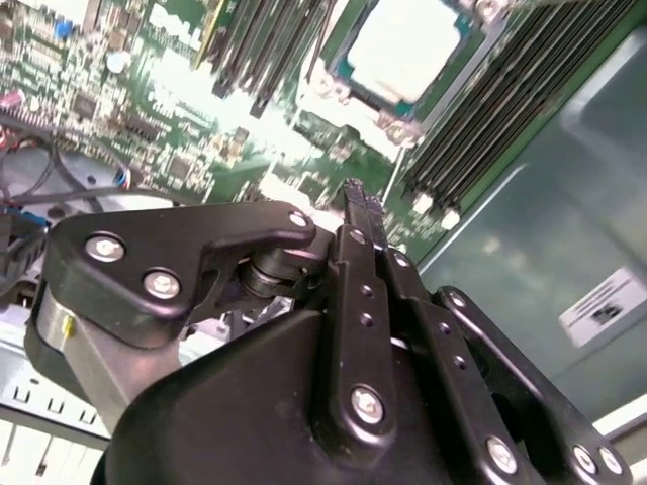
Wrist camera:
Depth order question: does the spot at (x=356, y=111) come after the spot at (x=347, y=272) going away from the camera?
Answer:
Yes.
Report the depth value at the spot at (x=331, y=160). Round it.
Answer:
9in.
From this vantage point, how far off is the spot at (x=171, y=118)? Round it.
Answer:
9in.
I want to know how far the spot at (x=79, y=170) is from the camera. Round it.
Answer:
10in.
depth from camera for the spot at (x=464, y=126)
Round it.
Answer:
9in.
Please tell me the depth of the spot at (x=467, y=215) as seen from the camera. Round it.
Answer:
10in.
Between the spot at (x=464, y=126) and the spot at (x=331, y=160), what's the distance? Round it.
Answer:
3in.
